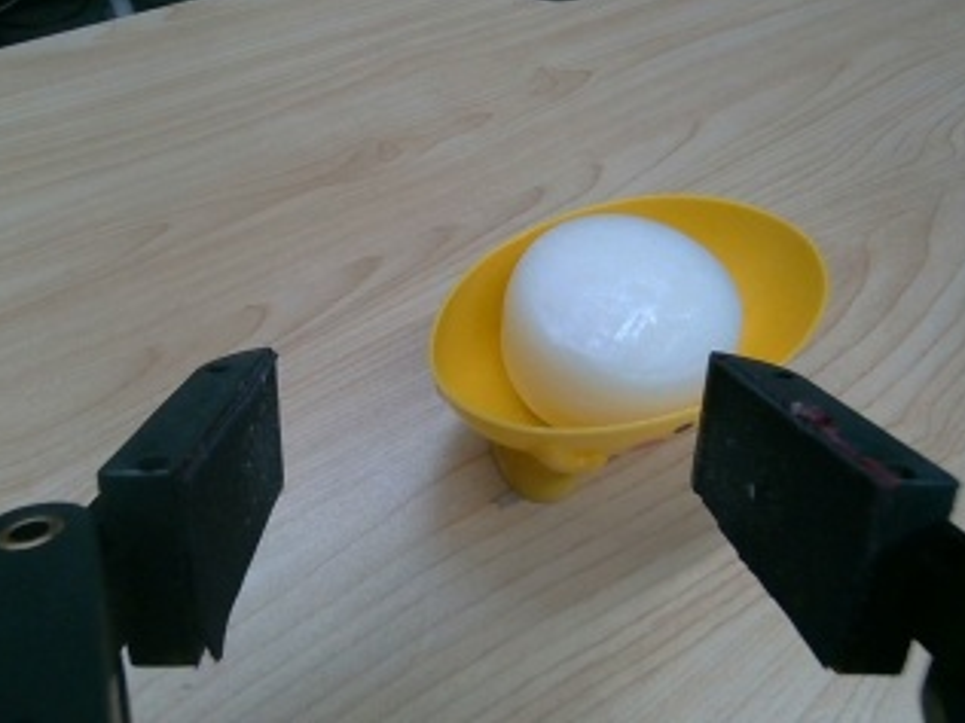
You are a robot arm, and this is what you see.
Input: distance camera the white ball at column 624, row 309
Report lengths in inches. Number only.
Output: 6.9
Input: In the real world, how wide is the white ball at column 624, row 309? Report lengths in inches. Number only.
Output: 2.5
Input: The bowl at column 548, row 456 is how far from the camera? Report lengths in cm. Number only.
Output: 17.6
